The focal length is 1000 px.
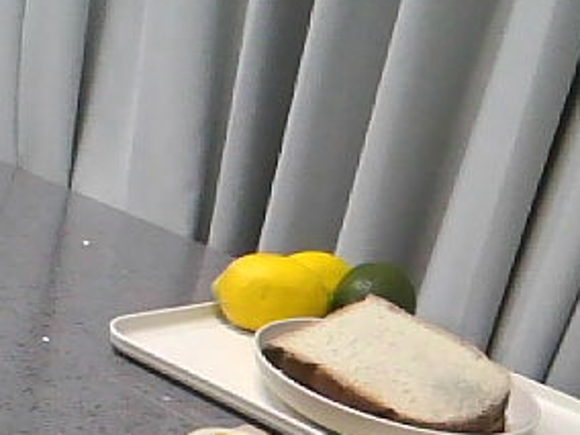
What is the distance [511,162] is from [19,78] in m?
0.629

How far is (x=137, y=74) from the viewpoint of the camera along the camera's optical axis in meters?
1.104

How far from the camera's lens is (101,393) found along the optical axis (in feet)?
1.986

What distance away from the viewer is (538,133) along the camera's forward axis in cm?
83.0

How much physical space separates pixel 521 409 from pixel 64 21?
0.714m

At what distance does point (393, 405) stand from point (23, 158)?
0.743m

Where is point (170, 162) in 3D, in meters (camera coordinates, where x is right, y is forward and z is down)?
(-0.127, 1.067, -0.058)

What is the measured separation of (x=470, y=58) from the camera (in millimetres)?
912

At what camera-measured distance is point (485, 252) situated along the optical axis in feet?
2.793

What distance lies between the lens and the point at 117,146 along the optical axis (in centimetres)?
112.8

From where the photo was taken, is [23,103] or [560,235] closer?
[560,235]

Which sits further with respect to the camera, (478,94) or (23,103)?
(23,103)

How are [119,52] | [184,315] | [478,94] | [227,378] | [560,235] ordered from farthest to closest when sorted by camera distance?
[119,52]
[478,94]
[560,235]
[184,315]
[227,378]

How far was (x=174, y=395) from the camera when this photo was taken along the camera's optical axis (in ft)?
2.061

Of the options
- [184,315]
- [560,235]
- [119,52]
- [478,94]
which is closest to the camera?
[184,315]

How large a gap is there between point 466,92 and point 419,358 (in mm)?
349

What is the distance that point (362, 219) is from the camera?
3.047 ft

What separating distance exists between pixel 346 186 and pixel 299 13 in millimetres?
178

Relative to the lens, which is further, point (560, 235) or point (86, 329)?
point (560, 235)

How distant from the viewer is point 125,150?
111.6 centimetres

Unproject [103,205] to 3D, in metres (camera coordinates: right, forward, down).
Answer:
(-0.205, 1.101, -0.013)

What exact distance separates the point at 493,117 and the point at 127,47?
45.0 cm

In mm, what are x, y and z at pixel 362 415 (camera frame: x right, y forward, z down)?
(42, 581, 116)
